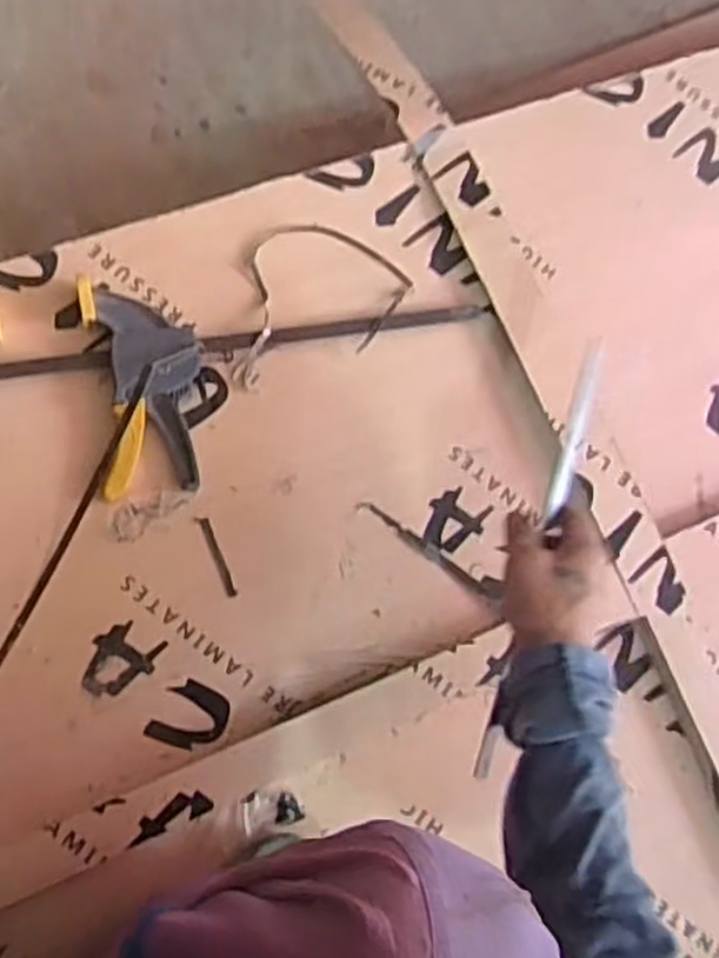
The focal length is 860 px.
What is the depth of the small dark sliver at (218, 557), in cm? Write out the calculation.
Endpoints: (201, 516), (233, 597)
True span ≈ 7.0 cm
Span in the image = √((233 − 201)² + (597 − 516)²) = 87 px
Distance = focal length × true span / span in the image = 860 × 7.0 / 87 = 69.2 cm
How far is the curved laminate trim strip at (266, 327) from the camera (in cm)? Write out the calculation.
Endpoints: (234, 378), (413, 278)
True span ≈ 17.3 cm
Span in the image = √((413 − 234)² + (378 − 278)²) = 205 px
Distance = focal length × true span / span in the image = 860 × 17.3 / 205 = 72.6 cm
